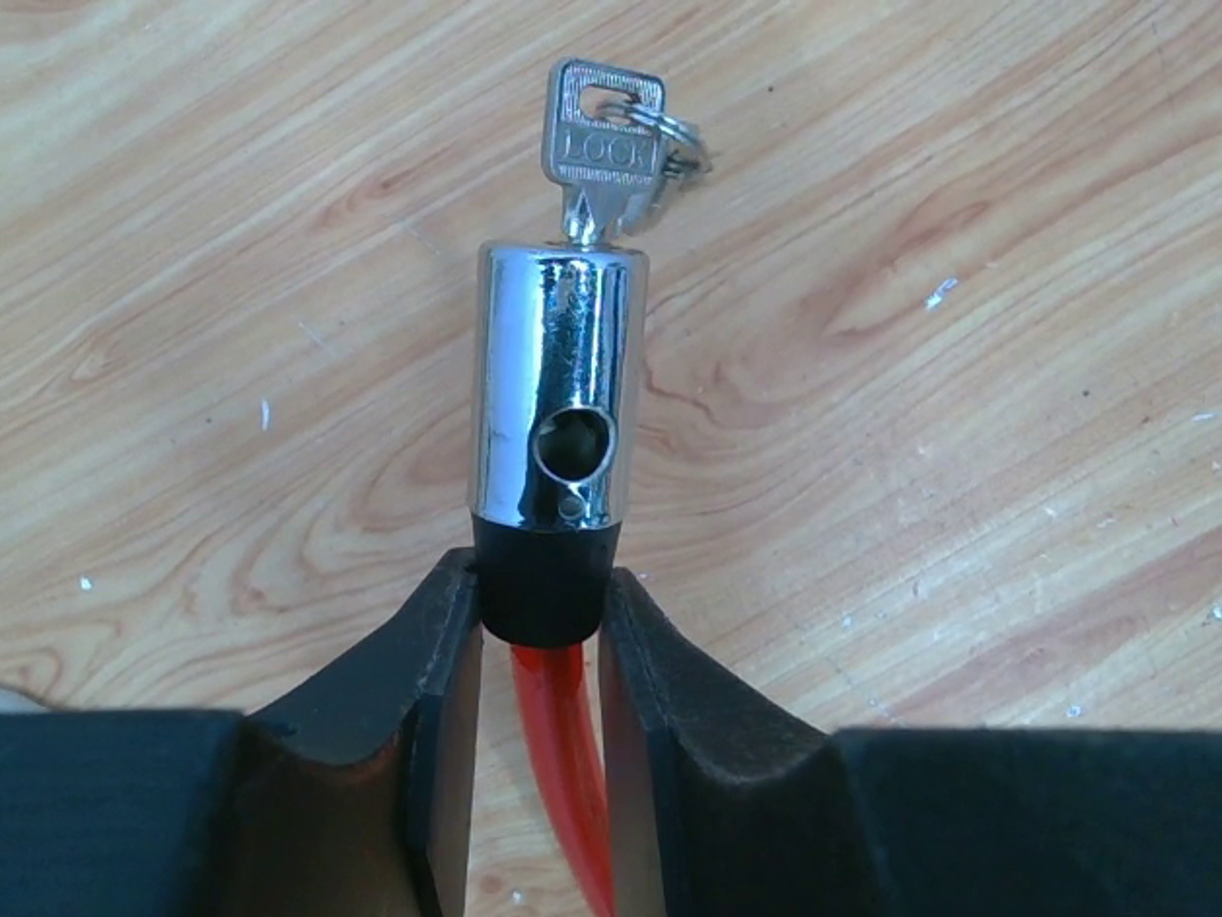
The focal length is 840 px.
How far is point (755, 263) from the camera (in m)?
0.200
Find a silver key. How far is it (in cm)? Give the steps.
Location: (604, 156)
Edge pixels: (543, 151), (668, 151)
Span in the image = 668 − 543 = 125 px
Physical span ≈ 1.8 cm
Depth = focal length × physical span ÷ span in the image = 840 × 1.8 ÷ 125 = 12.1 cm
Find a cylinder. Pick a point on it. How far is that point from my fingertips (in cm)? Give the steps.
Where the fingertips would meet: at (544, 580), depth ≈ 14.9 cm
Cylinder: at (565, 293), depth ≈ 11.8 cm
Ahead = object depth − fingertip depth = 11.8 − 14.9 = -3.1 cm
Right of the fingertips ≈ 0.3 cm
Down from the fingertips ≈ -4.4 cm
Distance = √(ahead² + right² + down²) = √((-3.1)² + 0.3² + (-4.4)²) = 5.4 cm
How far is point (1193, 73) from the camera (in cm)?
19.2
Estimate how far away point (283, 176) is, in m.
0.208
